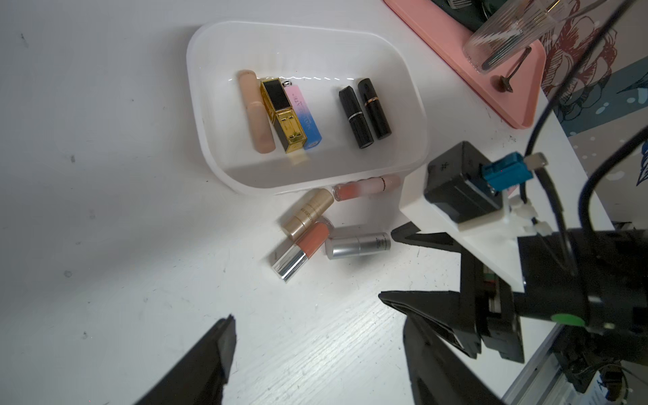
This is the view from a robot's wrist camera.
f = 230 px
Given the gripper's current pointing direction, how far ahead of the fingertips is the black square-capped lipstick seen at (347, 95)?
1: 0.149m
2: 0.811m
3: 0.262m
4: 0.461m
3
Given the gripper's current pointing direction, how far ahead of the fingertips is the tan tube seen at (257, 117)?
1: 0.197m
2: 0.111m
1
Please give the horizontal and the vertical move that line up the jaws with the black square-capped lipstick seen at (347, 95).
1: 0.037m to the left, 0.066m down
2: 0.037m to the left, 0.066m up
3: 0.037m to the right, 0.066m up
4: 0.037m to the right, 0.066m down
3
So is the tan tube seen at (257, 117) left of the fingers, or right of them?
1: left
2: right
1
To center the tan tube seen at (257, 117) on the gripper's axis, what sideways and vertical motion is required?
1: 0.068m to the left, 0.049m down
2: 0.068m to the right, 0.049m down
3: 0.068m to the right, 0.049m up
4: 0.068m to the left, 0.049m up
4
